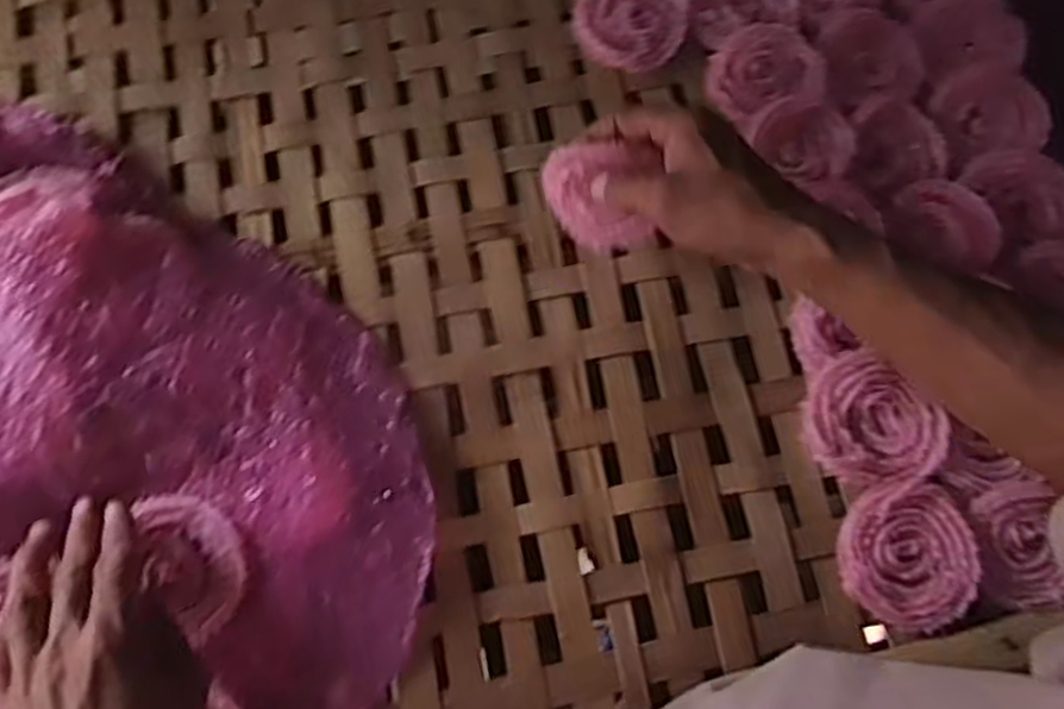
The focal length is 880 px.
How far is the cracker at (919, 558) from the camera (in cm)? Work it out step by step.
Edges: (910, 482), (910, 636)
Actual size ≈ 8.8 cm
Apparent size = 636 − 482 = 154 px
Depth = focal length × actual size ÷ apparent size = 880 × 8.8 ÷ 154 = 50.3 cm
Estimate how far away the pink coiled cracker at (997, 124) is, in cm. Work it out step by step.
Edges: (938, 125), (1044, 99)
Actual size ≈ 7.0 cm
Apparent size = √((1044 − 938)² + (125 − 99)²) = 109 px
Depth = focal length × actual size ÷ apparent size = 880 × 7.0 ÷ 109 = 56.5 cm
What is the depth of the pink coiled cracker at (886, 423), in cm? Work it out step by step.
Edges: (802, 421), (952, 421)
Actual size ≈ 8.9 cm
Apparent size = 952 − 802 = 150 px
Depth = focal length × actual size ÷ apparent size = 880 × 8.9 ÷ 150 = 52.2 cm
